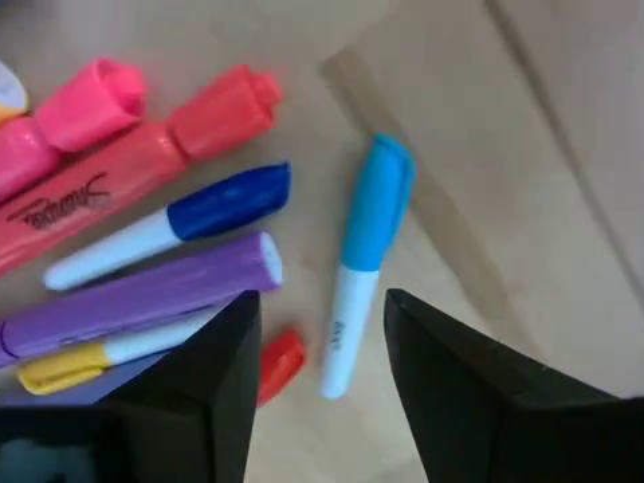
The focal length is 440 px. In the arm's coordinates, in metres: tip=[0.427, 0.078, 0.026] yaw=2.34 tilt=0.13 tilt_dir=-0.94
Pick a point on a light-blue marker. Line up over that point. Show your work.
Light-blue marker: pixel (358, 269)
Where the gripper would land: (336, 275)
Error right in the image ≈ 0.007 m
Error up in the image ≈ 0.003 m
Image right, in the arm's axes = (cos(yaw), sin(yaw)) = (cos(2.34), sin(2.34)) = (-0.696, 0.718)
Image up, in the arm's axes = (-sin(yaw), cos(yaw)) = (-0.718, -0.696)
Move = error right × image right + error up × image up = 0.007 × (-0.696, 0.718) + 0.003 × (-0.718, -0.696) = (-0.007, 0.003) m
Target = tip + move = (0.427, 0.078) + (-0.007, 0.003) = (0.420, 0.081) m
Length of the move = √((-0.007)² + 0.003²) = 0.008 m
Already lined up (within 0.02 m)? 0.008 < 0.02, so yes
